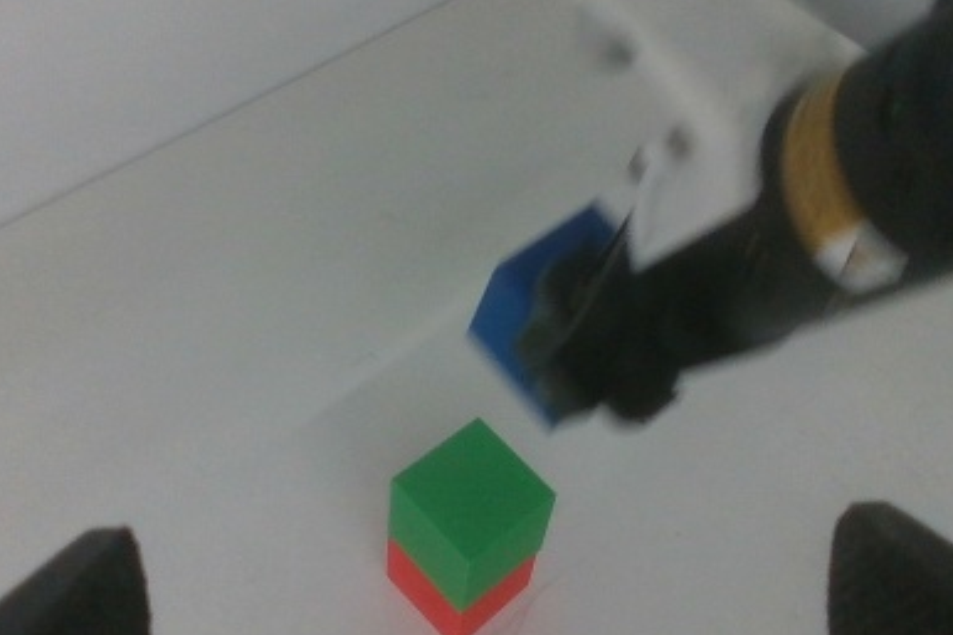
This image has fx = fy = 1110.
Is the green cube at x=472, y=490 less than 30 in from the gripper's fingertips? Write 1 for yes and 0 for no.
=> 1
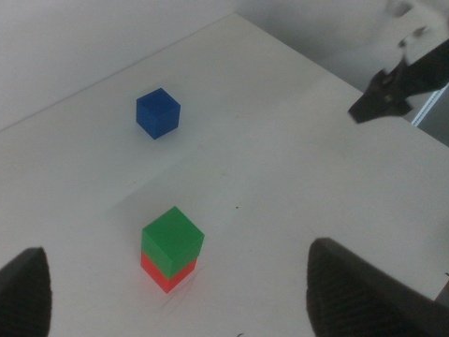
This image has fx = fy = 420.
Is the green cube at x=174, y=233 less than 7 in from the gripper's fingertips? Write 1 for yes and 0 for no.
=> 0
